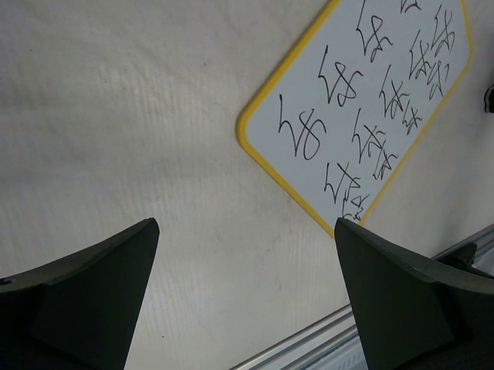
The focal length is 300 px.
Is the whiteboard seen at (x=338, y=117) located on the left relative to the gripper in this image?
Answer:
Nope
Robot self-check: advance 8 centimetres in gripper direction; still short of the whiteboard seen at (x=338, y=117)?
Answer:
Yep
